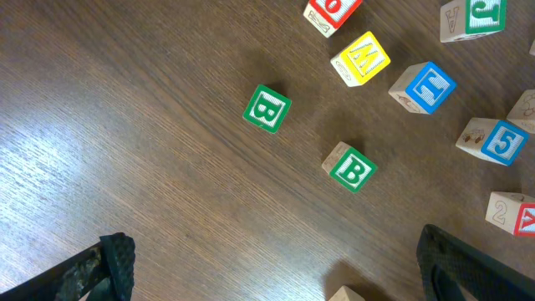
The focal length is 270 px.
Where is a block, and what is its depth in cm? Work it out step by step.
Location: (424, 86)
Opposite edges: (404, 72), (440, 104)
Size in the image = sqrt((440 - 404)^2 + (104 - 72)^2) = 48 px
Real size ≈ 4.0 cm
Depth = focal length * real size / size in the image = 270 * 4.0 / 48 = 22.5 cm
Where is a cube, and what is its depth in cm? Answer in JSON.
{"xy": [472, 17], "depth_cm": 20.5}
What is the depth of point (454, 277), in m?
0.074
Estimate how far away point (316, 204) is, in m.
0.263
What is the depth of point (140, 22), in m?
0.233
